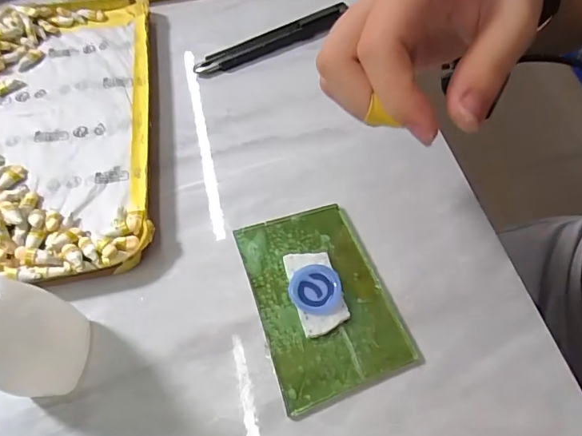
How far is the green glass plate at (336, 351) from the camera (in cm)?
24.1
